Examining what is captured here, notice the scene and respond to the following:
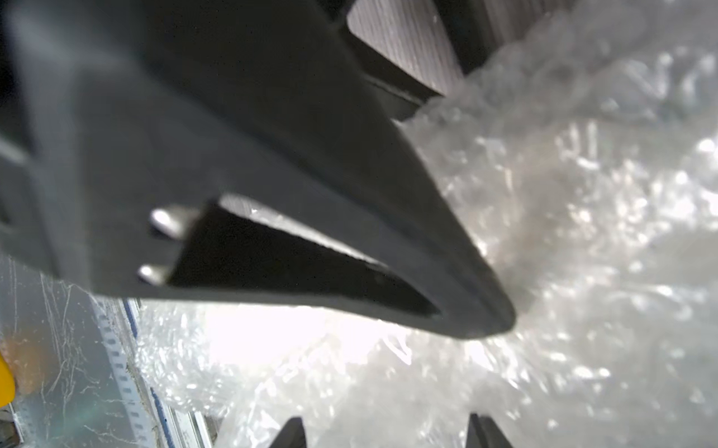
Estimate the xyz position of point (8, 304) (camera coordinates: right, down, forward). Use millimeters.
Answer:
(-447, 97, 534)

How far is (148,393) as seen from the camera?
34.1 centimetres

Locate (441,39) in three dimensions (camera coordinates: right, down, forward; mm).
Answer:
(31, -64, 136)

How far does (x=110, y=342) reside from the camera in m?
0.370

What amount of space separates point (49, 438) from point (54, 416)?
5.8cm

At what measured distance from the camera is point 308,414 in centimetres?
12.3

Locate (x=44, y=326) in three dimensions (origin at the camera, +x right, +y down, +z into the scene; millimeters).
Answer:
(-354, 109, 469)

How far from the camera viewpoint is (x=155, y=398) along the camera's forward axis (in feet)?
1.114

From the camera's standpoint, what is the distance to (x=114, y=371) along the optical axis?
0.377 meters

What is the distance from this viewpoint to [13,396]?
0.590m

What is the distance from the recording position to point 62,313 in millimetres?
428

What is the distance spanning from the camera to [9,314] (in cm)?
53.7

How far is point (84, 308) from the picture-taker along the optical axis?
1.280 ft
